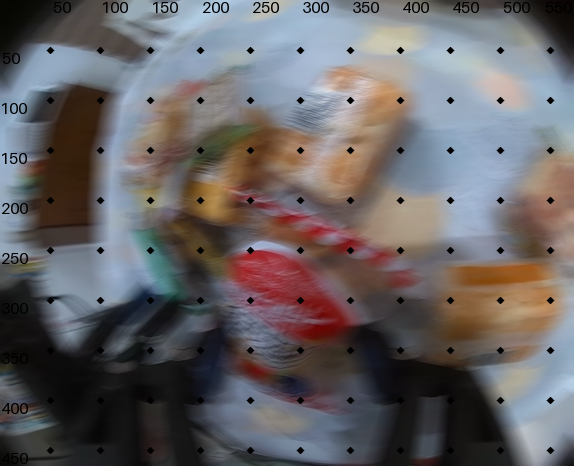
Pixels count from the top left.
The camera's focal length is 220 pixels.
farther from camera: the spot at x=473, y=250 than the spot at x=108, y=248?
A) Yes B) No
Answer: B)
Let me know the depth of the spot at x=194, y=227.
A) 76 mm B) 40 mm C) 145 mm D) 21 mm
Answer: C)
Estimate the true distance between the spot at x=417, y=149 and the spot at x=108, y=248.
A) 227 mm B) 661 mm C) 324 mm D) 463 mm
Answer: D)
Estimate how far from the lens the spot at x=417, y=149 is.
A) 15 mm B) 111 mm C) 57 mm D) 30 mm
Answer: B)
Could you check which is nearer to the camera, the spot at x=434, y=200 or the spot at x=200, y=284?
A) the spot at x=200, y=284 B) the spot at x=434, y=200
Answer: B)
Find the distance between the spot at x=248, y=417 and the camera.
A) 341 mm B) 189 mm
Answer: B)
